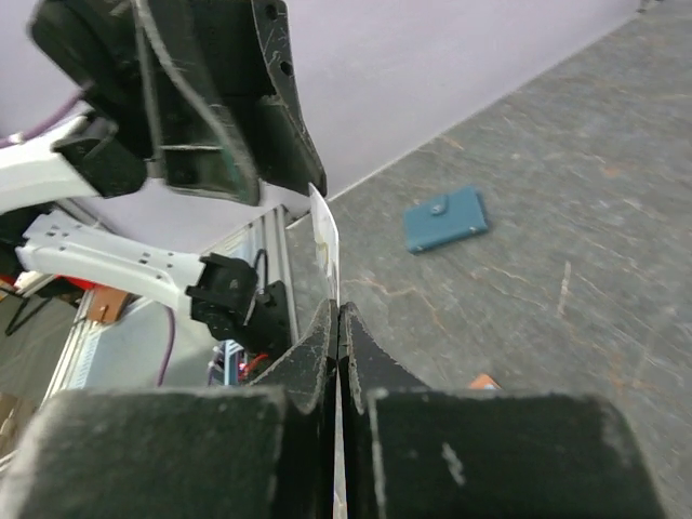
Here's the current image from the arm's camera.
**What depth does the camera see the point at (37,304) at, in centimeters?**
Depth: 359.7 cm.

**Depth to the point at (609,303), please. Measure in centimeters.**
Looks like 40.0 cm.

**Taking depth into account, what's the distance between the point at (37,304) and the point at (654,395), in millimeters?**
I get 4360 mm.

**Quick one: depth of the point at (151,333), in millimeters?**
Approximately 779 mm.

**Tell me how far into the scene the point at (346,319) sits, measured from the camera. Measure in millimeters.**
That's 124 mm.

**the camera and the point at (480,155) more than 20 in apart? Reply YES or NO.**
YES

